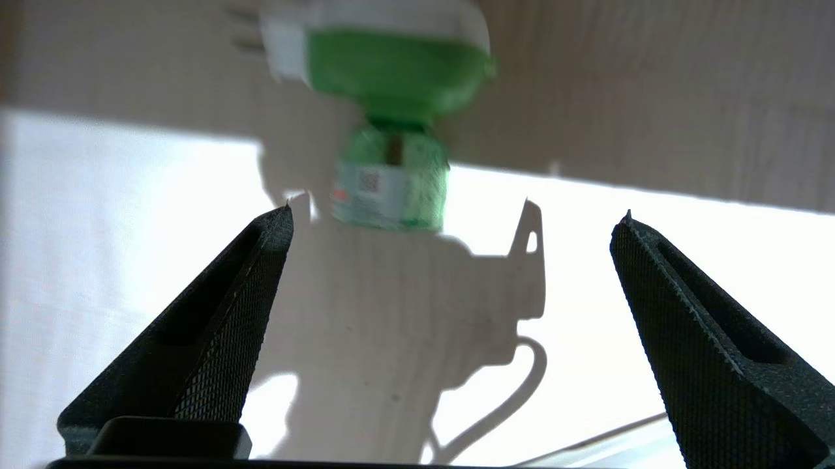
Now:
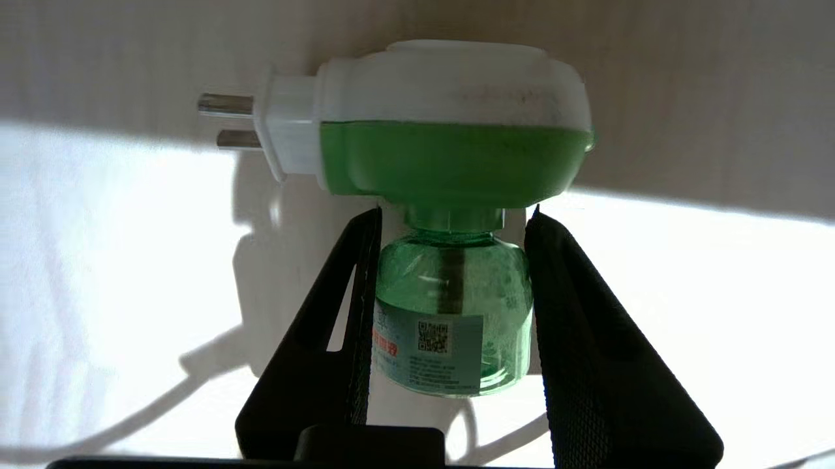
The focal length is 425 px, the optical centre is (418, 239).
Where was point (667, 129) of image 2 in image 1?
[569, 125]
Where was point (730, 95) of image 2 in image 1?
[613, 101]
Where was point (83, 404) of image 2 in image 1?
[112, 346]
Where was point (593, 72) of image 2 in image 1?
[510, 85]
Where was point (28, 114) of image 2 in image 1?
[94, 114]
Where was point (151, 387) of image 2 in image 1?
hidden
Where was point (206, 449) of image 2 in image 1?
hidden
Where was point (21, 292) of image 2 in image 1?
[73, 250]
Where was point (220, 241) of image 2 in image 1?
[232, 210]
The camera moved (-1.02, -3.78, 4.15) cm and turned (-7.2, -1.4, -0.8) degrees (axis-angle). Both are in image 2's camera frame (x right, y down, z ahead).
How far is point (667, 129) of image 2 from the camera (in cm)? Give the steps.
In image 1: (569, 125)
Lens distortion: small
Corrected for the turn = (569, 125) rotated by (7.2, 1.4, 0.8) degrees = (590, 66)
Shift in x = 590 - 667 = -77 px
Pixels from centre = 590 - 418 = 172 px
Depth = (focal length * move right - pixels from centre * move ahead) / shift = (425 * (-1.02) - 172 * 4.15) / (-77) = (-433.5 - 713.8) / (-77) = -1147.3 / (-77) = 14.9 cm
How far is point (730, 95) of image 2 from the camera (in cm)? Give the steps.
In image 1: (613, 101)
Lens distortion: small
Corrected for the turn = (613, 101) rotated by (7.2, 1.4, 0.8) degrees = (639, 40)
Shift in x = 639 - 730 = -91 px
Pixels from centre = 639 - 418 = 221 px
Depth = (focal length * move right - pixels from centre * move ahead) / shift = (425 * (-1.02) - 221 * 4.15) / (-91) = (-433.5 - 917.15) / (-91) = -1350.65 / (-91) = 14.8 cm
